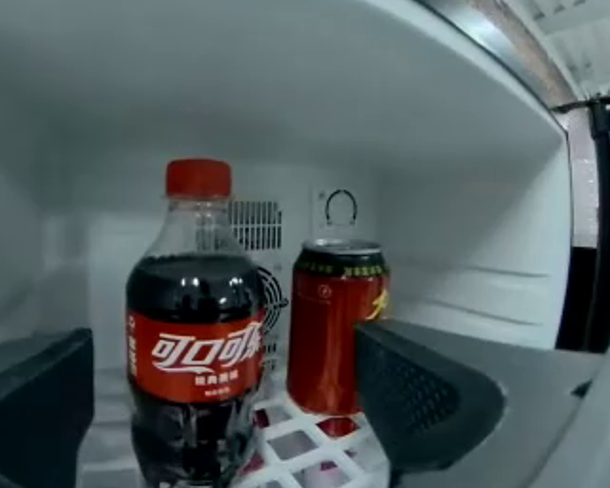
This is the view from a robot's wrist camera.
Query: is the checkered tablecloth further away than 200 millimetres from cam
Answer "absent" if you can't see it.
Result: absent
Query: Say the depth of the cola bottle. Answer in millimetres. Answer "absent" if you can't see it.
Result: 99
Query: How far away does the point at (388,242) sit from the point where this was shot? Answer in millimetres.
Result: 347
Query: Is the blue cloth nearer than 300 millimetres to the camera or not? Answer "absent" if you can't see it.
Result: absent
